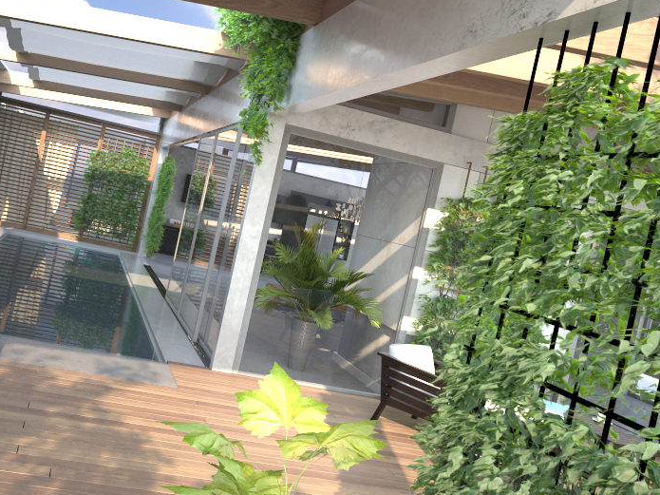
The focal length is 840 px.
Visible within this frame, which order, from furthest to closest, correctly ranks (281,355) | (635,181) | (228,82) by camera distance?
(228,82) > (281,355) > (635,181)

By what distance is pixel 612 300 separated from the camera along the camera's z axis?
110 inches

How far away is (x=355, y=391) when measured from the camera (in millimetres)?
9161

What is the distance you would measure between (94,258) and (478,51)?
15155mm

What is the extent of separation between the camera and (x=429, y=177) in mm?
9225

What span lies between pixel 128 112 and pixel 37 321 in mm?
12524

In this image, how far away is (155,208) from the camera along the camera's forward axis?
19951 mm

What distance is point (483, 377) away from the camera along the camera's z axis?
10.8ft

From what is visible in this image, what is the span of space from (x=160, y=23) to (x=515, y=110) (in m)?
4.06

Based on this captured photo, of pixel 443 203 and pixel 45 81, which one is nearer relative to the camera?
pixel 443 203

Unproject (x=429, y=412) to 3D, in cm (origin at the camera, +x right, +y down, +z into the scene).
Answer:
(89, 149, 766)

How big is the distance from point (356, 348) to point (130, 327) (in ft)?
10.4

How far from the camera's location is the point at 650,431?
7.88ft

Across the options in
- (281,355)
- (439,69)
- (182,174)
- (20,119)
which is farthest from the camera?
(182,174)

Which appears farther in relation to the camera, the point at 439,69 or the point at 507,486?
the point at 439,69

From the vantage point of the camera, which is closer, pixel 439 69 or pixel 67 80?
pixel 439 69

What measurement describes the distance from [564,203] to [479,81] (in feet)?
15.8

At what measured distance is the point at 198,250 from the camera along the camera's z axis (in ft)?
37.2

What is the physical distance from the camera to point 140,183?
21268 mm

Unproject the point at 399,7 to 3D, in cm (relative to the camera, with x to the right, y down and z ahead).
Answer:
(43, -150, 525)

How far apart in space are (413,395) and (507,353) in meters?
4.66

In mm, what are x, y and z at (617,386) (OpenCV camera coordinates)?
(909, 439, 2729)

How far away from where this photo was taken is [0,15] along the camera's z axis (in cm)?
901
